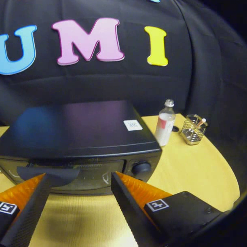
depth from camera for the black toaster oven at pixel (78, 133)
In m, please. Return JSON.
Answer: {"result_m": 0.239}
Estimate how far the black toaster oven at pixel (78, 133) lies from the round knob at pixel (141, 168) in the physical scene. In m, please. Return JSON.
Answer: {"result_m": 0.137}
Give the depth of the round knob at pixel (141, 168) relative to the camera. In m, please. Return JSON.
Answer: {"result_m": 0.222}
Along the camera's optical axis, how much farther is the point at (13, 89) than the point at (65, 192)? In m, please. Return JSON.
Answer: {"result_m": 0.252}
